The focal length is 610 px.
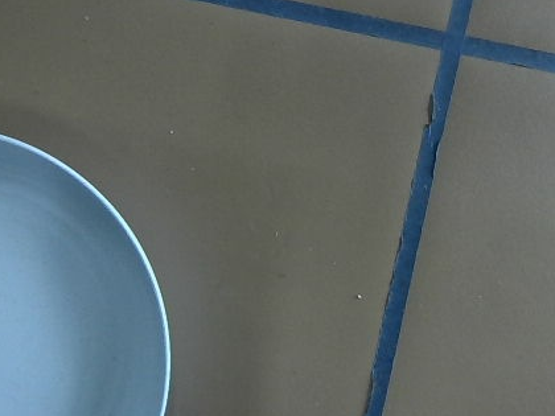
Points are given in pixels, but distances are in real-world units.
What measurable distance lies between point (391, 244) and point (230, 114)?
110 mm

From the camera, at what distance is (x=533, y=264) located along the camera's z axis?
31.8cm

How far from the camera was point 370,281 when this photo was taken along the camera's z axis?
1.064ft

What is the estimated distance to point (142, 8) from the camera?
321mm

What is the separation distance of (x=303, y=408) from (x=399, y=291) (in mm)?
81

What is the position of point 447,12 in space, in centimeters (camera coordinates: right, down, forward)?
(8.9, -10.2, 31.1)

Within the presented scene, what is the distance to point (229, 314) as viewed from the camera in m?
0.33

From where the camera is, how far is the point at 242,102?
32.2cm

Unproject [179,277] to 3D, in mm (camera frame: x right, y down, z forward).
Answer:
(-52, 37, 331)

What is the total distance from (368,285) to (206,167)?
10.6 cm

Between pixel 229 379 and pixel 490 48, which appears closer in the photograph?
pixel 490 48

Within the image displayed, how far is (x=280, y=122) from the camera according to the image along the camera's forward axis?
32.1 centimetres

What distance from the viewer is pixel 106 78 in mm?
325

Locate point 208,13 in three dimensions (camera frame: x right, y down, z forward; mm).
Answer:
(-37, -103, 319)

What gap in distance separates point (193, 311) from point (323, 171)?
4.00 inches

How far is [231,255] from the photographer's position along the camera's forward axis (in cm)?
32.8

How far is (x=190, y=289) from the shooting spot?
0.33 metres

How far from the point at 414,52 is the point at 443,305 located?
135 millimetres

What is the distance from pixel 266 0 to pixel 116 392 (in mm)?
219
